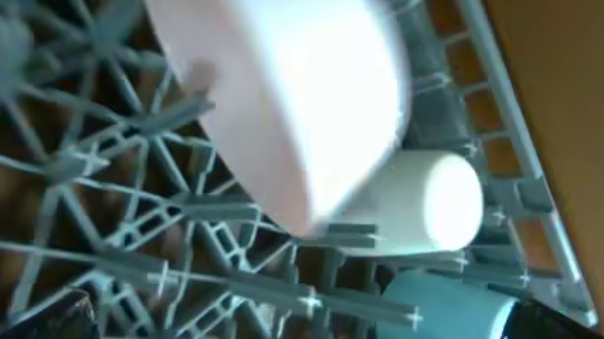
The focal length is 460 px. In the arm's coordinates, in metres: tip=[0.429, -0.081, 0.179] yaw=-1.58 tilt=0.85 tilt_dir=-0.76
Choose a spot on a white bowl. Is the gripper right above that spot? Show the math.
White bowl: at (278, 82)
Spot straight below the gripper: (94, 261)
Error right in the picture ~ 0.011 m
Error up in the picture ~ 0.060 m
Picture right, in the arm's axes = (cos(yaw), sin(yaw)) = (cos(-1.58), sin(-1.58)) = (-0.009, -1.000)
Picture up, in the arm's axes = (-sin(yaw), cos(yaw)) = (1.000, -0.009)
Move = error right * picture right + error up * picture up = 0.011 * (-0.009, -1.000) + 0.060 * (1.000, -0.009) = (0.060, -0.012) m
Goal = tip + move = (0.429, -0.081) + (0.060, -0.012) = (0.489, -0.093) m
Length of the move = sqrt(0.060**2 + (-0.012)**2) = 0.061 m
Lined up (within 0.02 m)? 0.061 >= 0.02, so no
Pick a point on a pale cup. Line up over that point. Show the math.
Pale cup: at (427, 203)
Spot straight below the gripper: (94, 261)
Error right in the picture ~ 0.149 m
Error up in the picture ~ 0.031 m
Picture right, in the arm's axes = (cos(yaw), sin(yaw)) = (cos(-1.58), sin(-1.58)) = (-0.009, -1.000)
Picture up, in the arm's axes = (-sin(yaw), cos(yaw)) = (1.000, -0.009)
Move = error right * picture right + error up * picture up = 0.149 * (-0.009, -1.000) + 0.031 * (1.000, -0.009) = (0.030, -0.149) m
Goal = tip + move = (0.429, -0.081) + (0.030, -0.149) = (0.459, -0.230) m
Length of the move = sqrt(0.030**2 + (-0.149)**2) = 0.152 m
Lined up before the move (within 0.02 m)? 0.152 >= 0.02, so no
